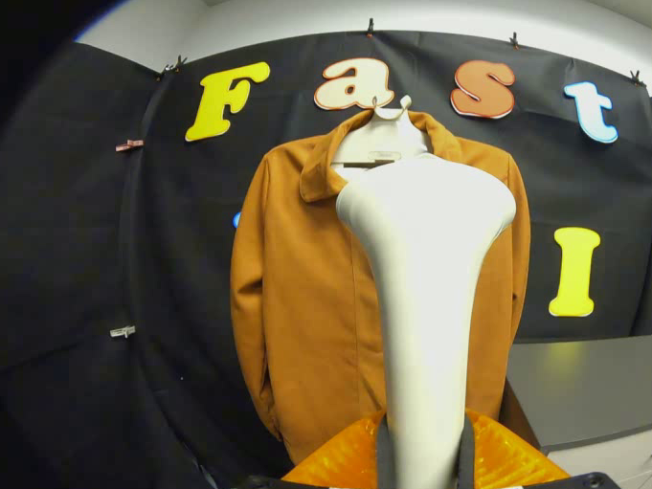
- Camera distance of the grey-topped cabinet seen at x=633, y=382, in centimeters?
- 23.3 centimeters
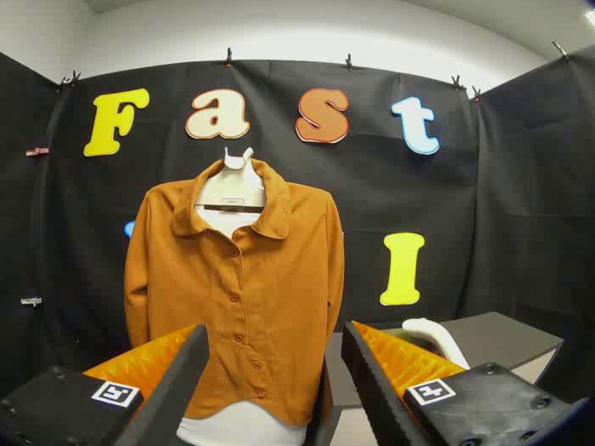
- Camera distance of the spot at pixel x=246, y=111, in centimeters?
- 90.8 centimeters
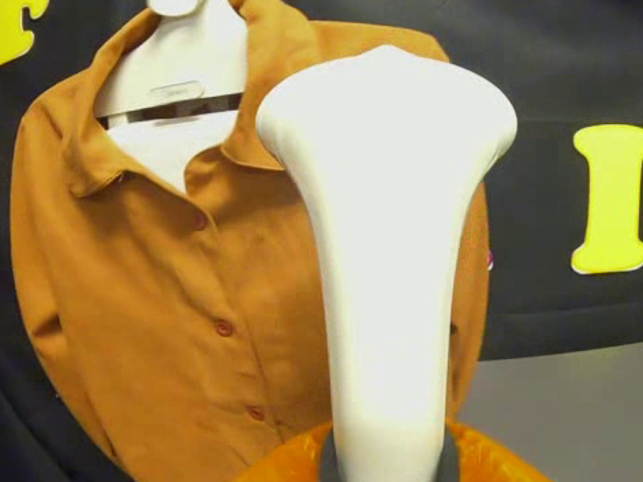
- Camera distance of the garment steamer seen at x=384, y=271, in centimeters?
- 11.7 centimeters
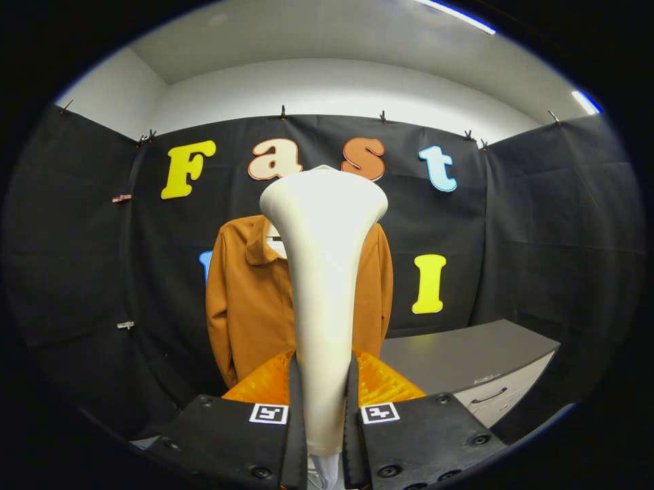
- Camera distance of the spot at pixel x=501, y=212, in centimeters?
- 90.9 centimeters
